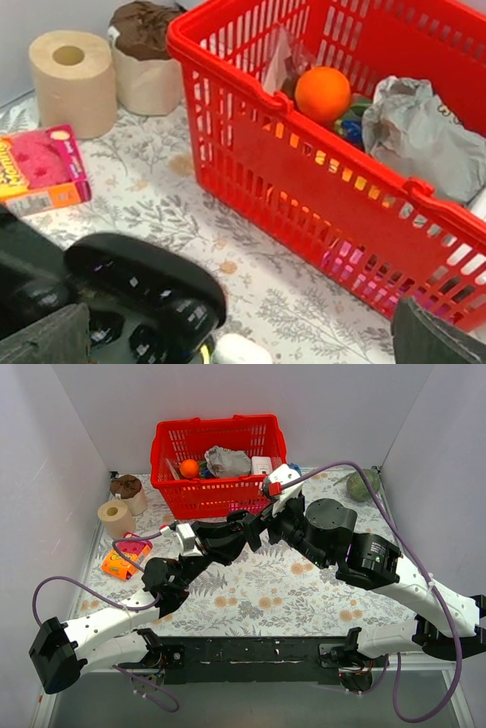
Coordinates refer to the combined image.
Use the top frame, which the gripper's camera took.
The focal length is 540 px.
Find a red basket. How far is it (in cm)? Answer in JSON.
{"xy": [286, 186], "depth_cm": 59.6}
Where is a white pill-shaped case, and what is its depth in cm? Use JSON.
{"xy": [243, 354], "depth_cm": 58.6}
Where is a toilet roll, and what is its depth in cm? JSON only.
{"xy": [71, 80], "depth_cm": 67.5}
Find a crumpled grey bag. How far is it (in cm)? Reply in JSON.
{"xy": [423, 138], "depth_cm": 63.5}
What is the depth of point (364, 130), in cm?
69.1
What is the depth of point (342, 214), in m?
0.563
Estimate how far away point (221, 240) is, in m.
0.695
